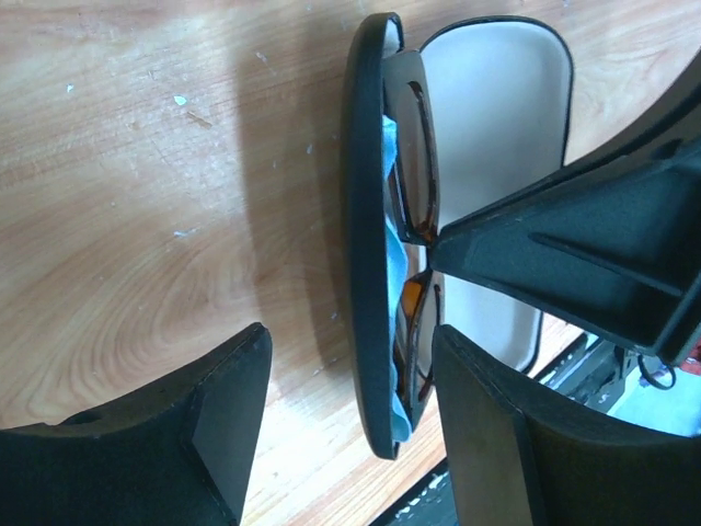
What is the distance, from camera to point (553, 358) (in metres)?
0.351

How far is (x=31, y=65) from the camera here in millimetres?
114

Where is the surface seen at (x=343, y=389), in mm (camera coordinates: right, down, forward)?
(-3, 58, 217)

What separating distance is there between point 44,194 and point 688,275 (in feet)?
0.613

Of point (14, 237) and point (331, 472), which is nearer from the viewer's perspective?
point (14, 237)

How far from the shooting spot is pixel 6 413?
132mm

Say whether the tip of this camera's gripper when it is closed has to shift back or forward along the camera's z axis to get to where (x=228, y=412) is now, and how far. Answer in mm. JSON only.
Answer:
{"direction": "back", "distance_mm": 48}

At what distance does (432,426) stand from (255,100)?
20.6cm

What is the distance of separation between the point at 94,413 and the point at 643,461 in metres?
0.074

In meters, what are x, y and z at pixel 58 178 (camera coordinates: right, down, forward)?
(-0.077, -0.022, 0.124)

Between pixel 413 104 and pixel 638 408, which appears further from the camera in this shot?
pixel 638 408

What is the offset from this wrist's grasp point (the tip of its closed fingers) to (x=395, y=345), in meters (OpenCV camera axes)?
(0.017, 0.008, 0.013)

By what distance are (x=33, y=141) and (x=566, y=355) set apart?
1.199 ft

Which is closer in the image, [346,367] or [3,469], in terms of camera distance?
[3,469]

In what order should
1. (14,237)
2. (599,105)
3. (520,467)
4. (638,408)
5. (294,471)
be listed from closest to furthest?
(520,467) < (14,237) < (294,471) < (599,105) < (638,408)

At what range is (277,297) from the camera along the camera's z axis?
0.589ft

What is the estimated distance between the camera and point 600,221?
15.1 centimetres

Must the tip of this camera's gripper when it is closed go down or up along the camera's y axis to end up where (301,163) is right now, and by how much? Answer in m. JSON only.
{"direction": "up", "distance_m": 0.055}

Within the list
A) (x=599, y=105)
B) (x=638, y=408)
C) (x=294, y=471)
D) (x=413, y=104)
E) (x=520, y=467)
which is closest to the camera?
(x=520, y=467)

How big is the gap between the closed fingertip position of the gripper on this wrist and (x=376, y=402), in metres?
0.032

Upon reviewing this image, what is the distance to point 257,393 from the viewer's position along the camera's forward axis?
0.429 feet

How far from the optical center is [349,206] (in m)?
0.139

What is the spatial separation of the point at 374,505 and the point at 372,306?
0.165 m

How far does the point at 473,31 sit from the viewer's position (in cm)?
17.9

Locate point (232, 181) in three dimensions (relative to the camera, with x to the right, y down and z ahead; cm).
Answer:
(-3.9, -2.7, 15.5)

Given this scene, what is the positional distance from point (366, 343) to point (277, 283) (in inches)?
1.76

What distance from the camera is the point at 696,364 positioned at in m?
0.148
